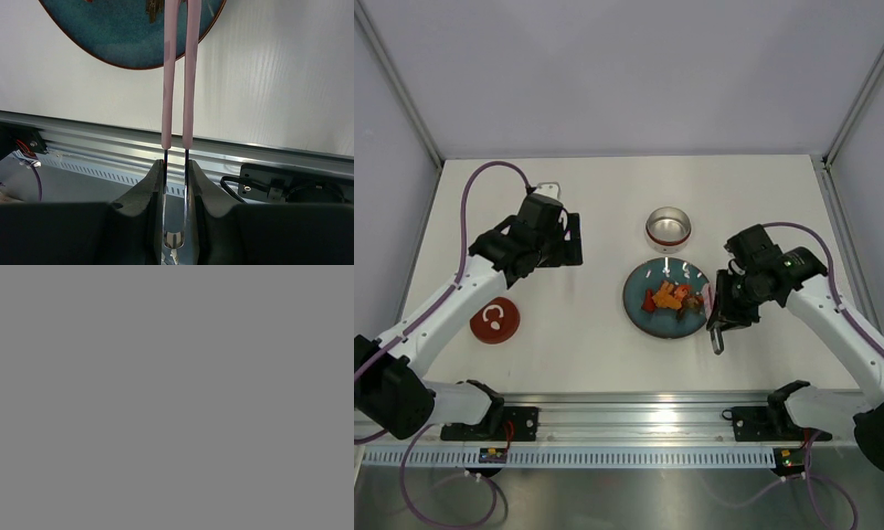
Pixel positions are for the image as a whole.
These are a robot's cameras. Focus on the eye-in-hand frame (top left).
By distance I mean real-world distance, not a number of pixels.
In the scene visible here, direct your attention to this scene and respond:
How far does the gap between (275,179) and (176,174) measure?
159 millimetres

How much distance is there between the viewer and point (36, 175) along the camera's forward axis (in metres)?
0.556

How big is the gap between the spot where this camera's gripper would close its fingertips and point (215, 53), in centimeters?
14.2

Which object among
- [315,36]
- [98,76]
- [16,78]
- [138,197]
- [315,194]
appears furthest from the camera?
[16,78]

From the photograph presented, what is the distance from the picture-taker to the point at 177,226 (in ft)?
1.616

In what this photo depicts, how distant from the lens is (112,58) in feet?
0.812

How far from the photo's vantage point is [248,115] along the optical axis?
0.872 feet

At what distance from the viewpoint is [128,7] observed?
223 mm

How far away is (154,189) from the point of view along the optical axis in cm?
9.0

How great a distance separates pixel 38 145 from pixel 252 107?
450mm

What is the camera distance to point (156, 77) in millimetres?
276

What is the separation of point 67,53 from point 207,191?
0.993 feet

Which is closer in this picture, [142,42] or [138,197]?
[138,197]

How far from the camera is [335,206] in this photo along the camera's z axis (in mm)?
33

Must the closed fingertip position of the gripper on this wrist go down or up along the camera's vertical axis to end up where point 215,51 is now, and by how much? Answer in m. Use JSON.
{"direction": "up", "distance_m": 0.109}

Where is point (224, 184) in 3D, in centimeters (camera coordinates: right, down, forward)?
(7.2, 7.9, 34.5)

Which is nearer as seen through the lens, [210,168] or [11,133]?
[210,168]

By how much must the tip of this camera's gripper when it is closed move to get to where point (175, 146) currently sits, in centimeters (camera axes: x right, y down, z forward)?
(-0.4, -0.1, 19.1)

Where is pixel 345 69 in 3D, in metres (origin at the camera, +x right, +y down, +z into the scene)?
(0.156, -0.062, 0.201)

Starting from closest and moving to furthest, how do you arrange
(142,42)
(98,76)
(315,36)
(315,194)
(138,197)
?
(138,197), (315,36), (142,42), (315,194), (98,76)

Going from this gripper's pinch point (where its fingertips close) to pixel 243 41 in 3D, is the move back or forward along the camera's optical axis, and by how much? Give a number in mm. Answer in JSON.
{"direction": "forward", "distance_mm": 67}

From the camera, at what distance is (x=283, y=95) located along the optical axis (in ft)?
0.774

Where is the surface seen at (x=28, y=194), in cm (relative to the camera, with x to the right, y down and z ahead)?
(-50.0, 19.9, 71.3)

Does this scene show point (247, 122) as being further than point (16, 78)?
No

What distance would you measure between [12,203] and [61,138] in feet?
1.494

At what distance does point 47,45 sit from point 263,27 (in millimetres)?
284

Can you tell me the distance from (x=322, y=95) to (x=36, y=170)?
0.643 m
